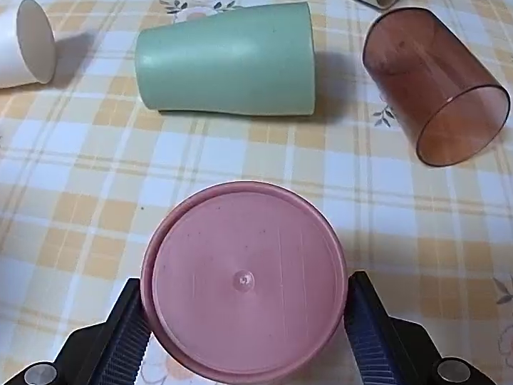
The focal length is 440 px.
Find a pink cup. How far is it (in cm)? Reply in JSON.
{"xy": [245, 267], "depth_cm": 10.7}
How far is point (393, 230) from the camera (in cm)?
24.0
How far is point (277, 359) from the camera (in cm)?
9.7
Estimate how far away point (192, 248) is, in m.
0.110
